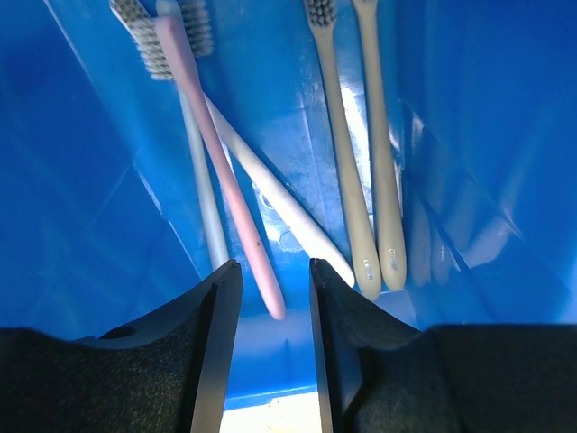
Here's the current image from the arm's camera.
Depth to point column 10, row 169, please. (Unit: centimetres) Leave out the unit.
10.0
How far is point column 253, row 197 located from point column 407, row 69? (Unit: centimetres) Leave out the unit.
9.1
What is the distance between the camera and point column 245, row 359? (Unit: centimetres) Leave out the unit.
22.3
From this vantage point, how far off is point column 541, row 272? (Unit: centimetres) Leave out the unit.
7.9
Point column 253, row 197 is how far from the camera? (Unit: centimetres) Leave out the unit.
17.9
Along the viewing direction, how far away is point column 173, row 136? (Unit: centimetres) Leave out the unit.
15.8
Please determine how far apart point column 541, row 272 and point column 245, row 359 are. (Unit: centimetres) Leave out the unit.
18.4
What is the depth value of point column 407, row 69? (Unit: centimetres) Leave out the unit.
13.1
